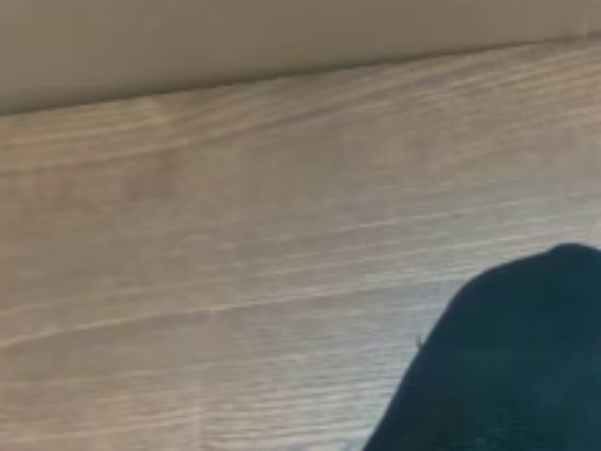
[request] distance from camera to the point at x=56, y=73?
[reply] Relative to the camera, the point at x=56, y=73 sits at a depth of 23.9 inches.
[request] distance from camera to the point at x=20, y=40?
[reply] Relative to the camera, the point at x=20, y=40 sits at a depth of 22.5 inches.
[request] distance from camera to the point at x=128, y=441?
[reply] Relative to the camera, the point at x=128, y=441 sits at a depth of 20.6 inches.
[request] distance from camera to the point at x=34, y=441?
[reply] Relative to the camera, the point at x=34, y=441 sits at a depth of 21.0 inches.
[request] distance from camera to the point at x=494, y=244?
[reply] Relative to the camera, the point at x=494, y=244 sits at a depth of 21.3 inches.
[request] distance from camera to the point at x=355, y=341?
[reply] Relative to the camera, the point at x=355, y=341 sits at a depth of 20.8 inches.
